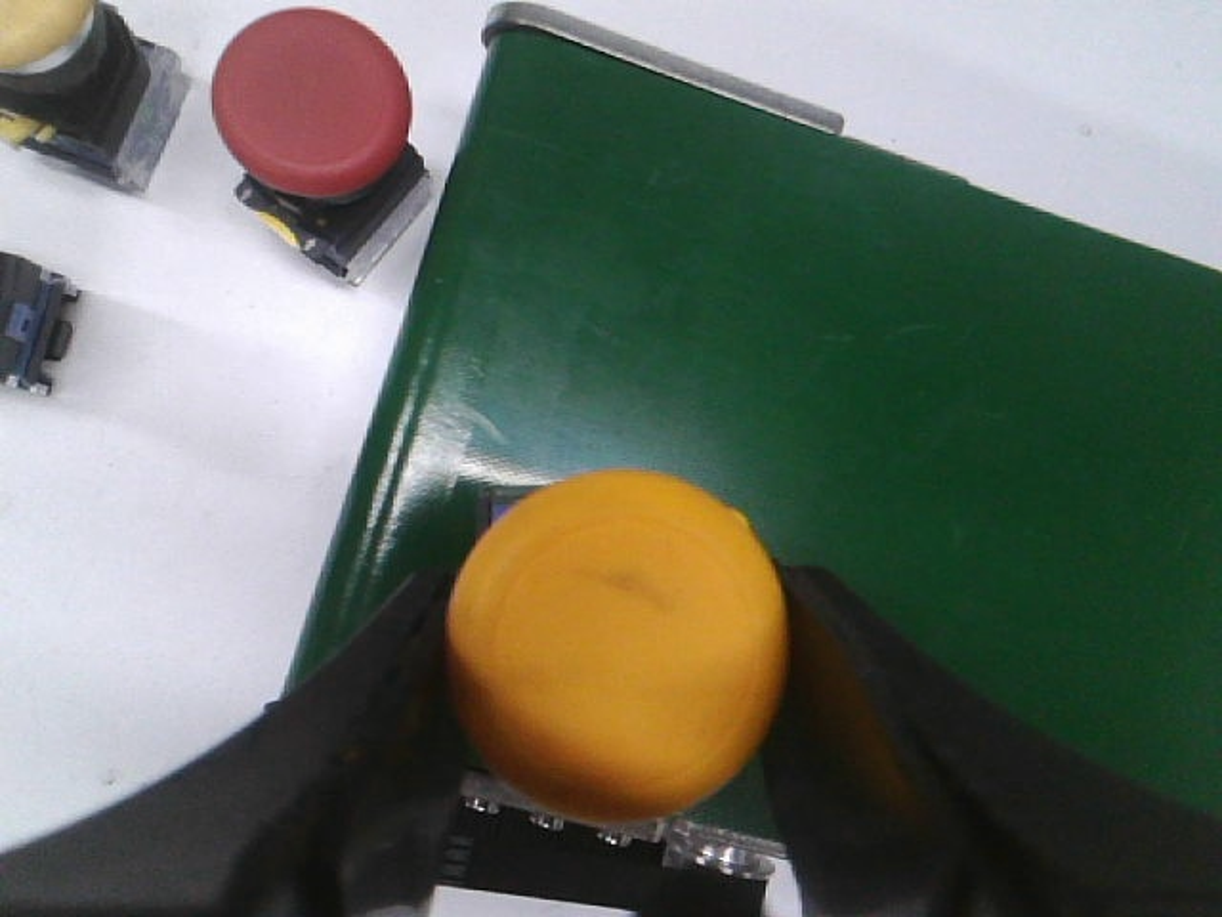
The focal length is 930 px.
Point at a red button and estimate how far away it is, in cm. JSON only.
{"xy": [312, 96], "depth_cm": 18.8}
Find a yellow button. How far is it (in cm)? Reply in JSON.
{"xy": [617, 631], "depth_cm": 10.2}
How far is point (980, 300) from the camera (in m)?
0.21
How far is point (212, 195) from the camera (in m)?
0.26
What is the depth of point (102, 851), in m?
0.06
